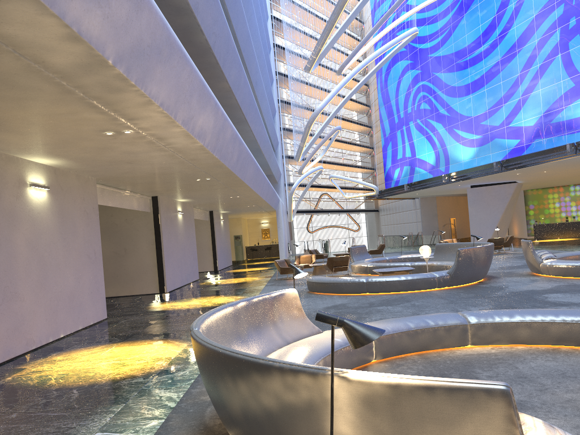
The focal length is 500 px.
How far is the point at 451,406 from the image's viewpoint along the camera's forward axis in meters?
2.10

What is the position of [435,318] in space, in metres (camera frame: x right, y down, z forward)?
(1.92, 1.10, 6.59)

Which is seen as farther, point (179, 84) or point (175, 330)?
point (175, 330)

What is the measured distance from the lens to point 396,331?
6.28m

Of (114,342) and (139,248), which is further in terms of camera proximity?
(139,248)

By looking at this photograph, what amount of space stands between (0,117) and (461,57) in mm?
30751

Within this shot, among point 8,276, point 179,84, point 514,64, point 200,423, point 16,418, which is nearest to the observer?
point 200,423

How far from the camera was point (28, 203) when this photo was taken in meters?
9.15

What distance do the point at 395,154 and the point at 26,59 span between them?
3841 centimetres

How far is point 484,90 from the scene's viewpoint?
98.0 feet

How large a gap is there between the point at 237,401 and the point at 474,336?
171 inches

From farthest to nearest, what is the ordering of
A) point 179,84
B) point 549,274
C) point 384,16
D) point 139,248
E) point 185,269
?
point 384,16 → point 185,269 → point 139,248 → point 549,274 → point 179,84

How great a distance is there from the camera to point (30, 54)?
4.46 metres

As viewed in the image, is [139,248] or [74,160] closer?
[74,160]

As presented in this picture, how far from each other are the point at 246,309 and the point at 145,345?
377cm

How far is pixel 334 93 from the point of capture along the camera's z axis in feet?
83.9

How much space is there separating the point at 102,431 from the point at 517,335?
4.94m

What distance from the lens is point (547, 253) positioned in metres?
13.8

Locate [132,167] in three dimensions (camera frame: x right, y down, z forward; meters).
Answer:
(-3.49, -1.49, 11.14)

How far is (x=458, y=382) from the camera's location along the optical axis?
2.10 metres

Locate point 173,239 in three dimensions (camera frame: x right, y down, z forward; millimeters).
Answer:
(-4433, 199, 19117)

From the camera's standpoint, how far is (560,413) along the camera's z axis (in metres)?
4.16

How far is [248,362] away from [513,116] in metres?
28.8
